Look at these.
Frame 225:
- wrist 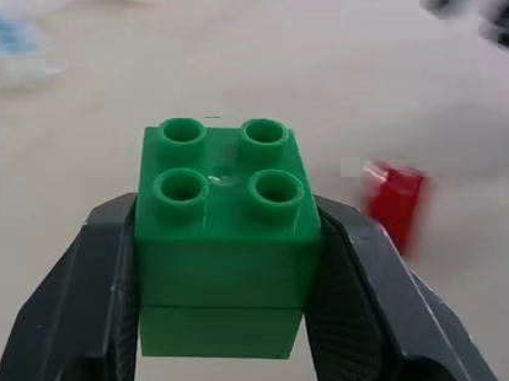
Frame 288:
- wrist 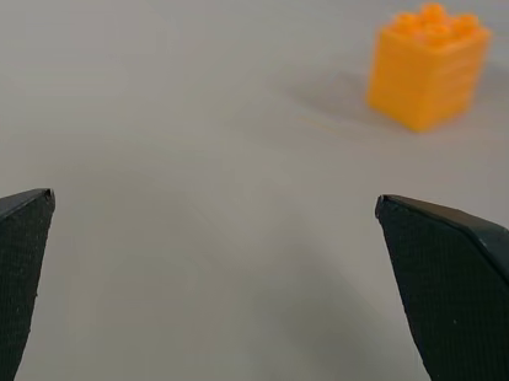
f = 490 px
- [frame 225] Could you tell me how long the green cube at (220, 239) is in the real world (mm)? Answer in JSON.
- {"answer_mm": 47}
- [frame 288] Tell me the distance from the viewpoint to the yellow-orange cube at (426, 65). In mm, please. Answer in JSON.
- {"answer_mm": 188}
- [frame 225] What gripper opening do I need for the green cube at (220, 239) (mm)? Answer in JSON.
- {"answer_mm": 30}
